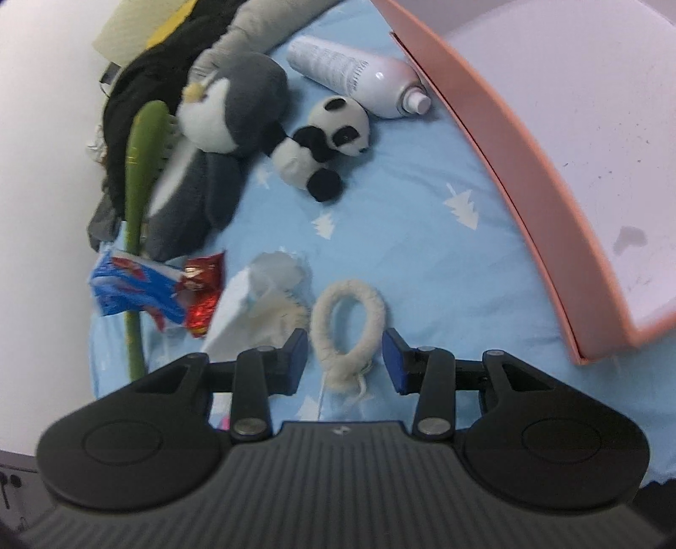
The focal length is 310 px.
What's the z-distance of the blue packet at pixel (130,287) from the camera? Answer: approximately 0.29 m
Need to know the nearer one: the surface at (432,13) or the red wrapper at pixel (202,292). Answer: the surface at (432,13)
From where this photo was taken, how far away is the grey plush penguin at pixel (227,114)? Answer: approximately 0.31 m
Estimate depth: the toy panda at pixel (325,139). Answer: approximately 0.26 m
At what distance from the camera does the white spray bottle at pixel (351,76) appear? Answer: approximately 0.25 m
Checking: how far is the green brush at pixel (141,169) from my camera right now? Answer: approximately 0.31 m
